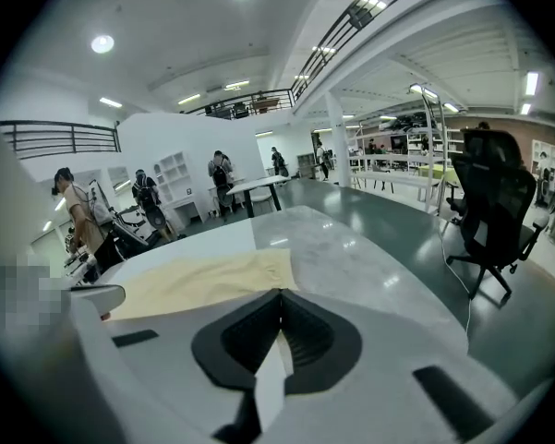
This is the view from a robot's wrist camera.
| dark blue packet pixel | not found |
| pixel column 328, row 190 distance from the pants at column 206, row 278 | 3.64 m |
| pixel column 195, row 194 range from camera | 3.42 m |
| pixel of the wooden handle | not found |
